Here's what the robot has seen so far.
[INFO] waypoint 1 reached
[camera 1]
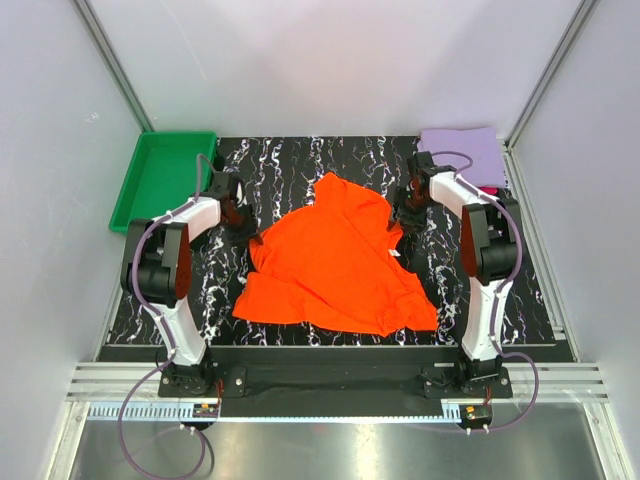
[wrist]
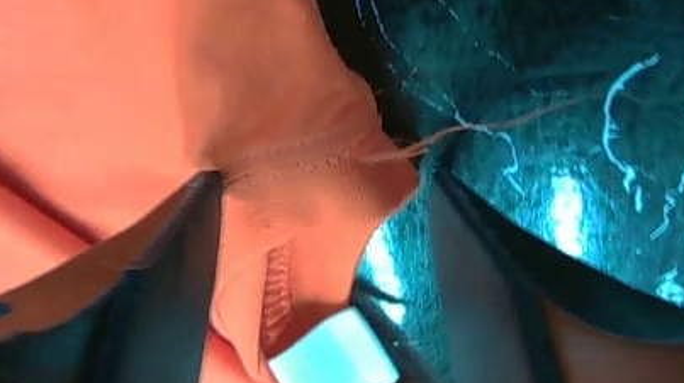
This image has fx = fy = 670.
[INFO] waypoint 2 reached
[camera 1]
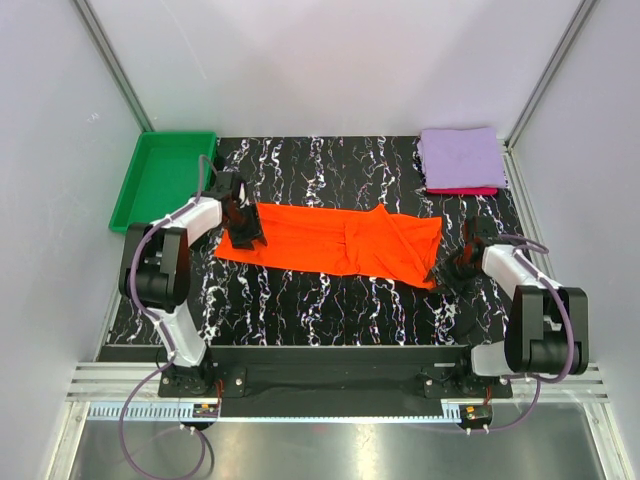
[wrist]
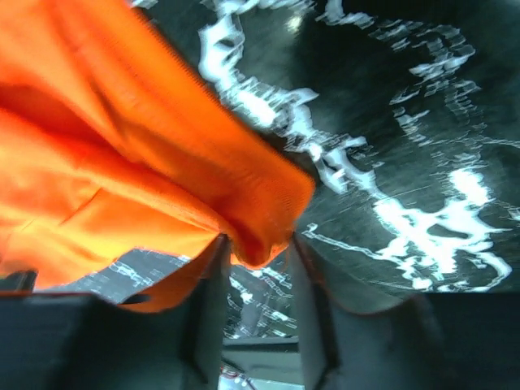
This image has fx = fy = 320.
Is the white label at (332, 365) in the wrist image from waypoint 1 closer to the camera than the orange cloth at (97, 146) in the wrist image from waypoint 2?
No
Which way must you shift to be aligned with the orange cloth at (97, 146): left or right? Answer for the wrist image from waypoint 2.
left
